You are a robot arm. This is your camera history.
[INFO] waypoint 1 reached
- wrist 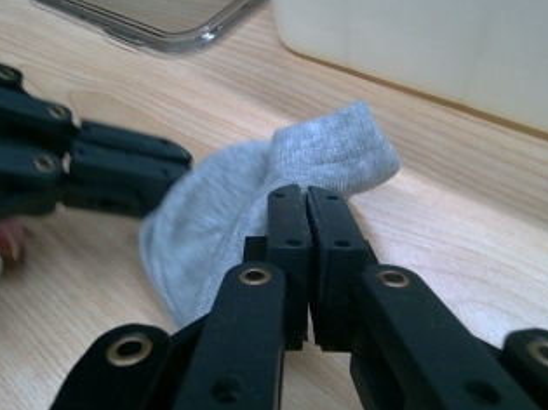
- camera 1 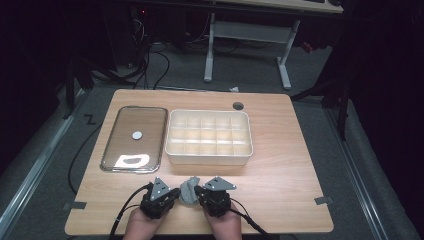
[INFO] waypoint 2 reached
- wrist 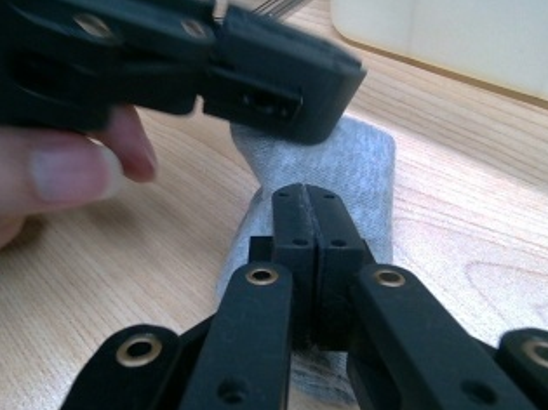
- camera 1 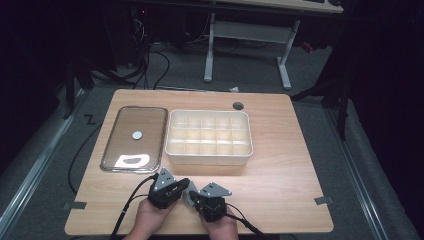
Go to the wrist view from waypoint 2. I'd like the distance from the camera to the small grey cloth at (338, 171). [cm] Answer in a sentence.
Looking through the camera, the small grey cloth at (338, 171) is about 9.8cm away.

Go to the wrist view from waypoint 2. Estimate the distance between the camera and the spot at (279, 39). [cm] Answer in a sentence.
The camera's distance to the spot at (279, 39) comes out to 9.3cm.

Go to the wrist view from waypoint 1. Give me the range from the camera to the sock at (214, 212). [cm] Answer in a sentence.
The sock at (214, 212) appears at a camera distance of 11.6cm.

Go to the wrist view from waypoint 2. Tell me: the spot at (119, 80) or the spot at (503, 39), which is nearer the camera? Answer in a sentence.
Out of the spot at (119, 80) and the spot at (503, 39), closest to the camera is the spot at (119, 80).

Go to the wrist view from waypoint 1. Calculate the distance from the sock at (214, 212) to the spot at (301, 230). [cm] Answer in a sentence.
The straight-line distance between the sock at (214, 212) and the spot at (301, 230) is 4.5cm.

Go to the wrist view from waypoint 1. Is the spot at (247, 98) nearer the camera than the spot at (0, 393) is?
No.

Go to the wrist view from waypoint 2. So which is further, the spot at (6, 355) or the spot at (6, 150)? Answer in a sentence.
Of the spot at (6, 355) and the spot at (6, 150), the more distant from the viewpoint is the spot at (6, 355).

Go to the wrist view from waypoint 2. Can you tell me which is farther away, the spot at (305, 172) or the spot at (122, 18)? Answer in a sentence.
Between the spot at (305, 172) and the spot at (122, 18), the object deeper in the scene is the spot at (305, 172).

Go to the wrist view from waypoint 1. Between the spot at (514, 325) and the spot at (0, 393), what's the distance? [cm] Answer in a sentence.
The spot at (514, 325) and the spot at (0, 393) sit about 16.8cm from each other.

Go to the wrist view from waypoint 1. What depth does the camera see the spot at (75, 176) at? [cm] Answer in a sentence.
Relative to the camera, the spot at (75, 176) sits at a depth of 11.9cm.

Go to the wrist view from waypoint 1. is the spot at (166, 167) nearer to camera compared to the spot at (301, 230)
No.

